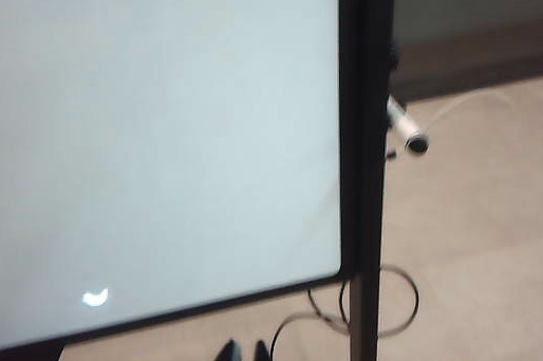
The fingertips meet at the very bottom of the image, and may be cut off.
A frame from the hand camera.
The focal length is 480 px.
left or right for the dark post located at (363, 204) right
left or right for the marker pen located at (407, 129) right
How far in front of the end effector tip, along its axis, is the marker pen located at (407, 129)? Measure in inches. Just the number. 10.5
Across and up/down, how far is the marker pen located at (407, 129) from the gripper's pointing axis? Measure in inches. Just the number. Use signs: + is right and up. 3.6, -3.6
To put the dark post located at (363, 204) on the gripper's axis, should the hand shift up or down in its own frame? down
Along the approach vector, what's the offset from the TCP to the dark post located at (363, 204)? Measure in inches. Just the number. 11.2
